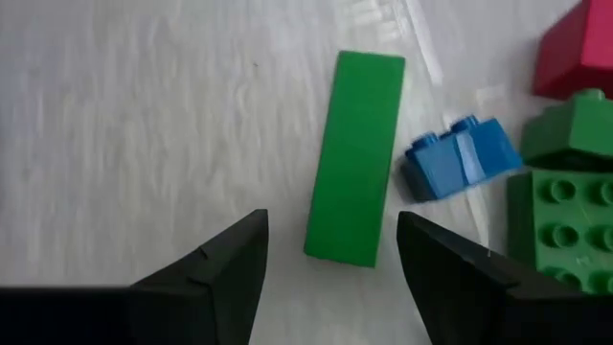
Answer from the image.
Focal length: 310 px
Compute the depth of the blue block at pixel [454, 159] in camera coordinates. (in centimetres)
About 11.0 centimetres
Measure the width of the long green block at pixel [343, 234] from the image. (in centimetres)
About 2.9 centimetres
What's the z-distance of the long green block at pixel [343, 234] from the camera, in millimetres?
About 127 millimetres
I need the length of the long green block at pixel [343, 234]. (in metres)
About 0.089 metres
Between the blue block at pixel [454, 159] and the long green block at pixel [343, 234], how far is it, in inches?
About 2.0 inches
